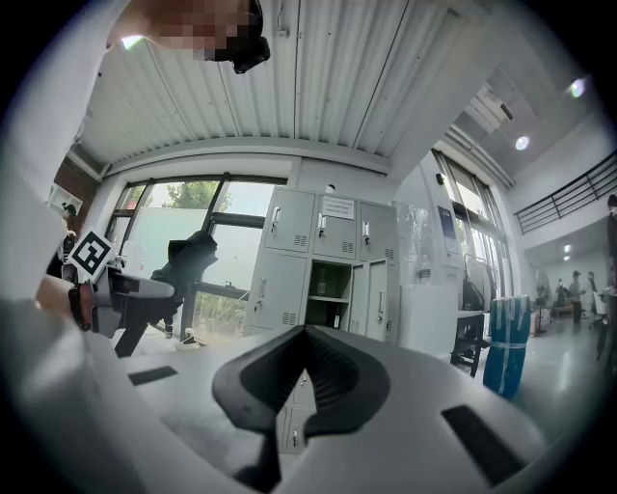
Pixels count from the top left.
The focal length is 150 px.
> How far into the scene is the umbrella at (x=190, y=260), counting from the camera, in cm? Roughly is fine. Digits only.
23
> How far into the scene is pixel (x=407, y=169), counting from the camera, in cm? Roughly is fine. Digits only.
143
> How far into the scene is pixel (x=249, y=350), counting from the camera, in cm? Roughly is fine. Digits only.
6
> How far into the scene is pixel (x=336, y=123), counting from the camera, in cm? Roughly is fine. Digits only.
129
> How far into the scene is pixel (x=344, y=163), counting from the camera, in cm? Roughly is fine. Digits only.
162
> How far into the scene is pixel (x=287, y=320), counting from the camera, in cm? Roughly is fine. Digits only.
72
